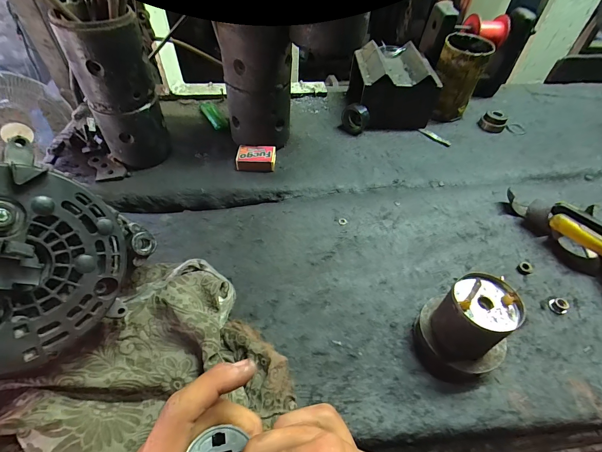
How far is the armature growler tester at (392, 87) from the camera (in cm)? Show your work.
Endpoints: (348, 87), (442, 87)
Actual span ≈ 15.7 cm
Apparent span = 442 - 348 = 94 px
Focal length ≈ 310 px
Depth = focal length * actual span / apparent span = 310 * 15.7 / 94 = 51.8 cm
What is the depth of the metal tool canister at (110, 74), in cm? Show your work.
Endpoints: (81, 0), (156, 165)
Actual span ≈ 22.6 cm
Apparent span = sqrt((156 - 81)^2 + (165 - 0)^2) = 181 px
Depth = focal length * actual span / apparent span = 310 * 22.6 / 181 = 38.7 cm
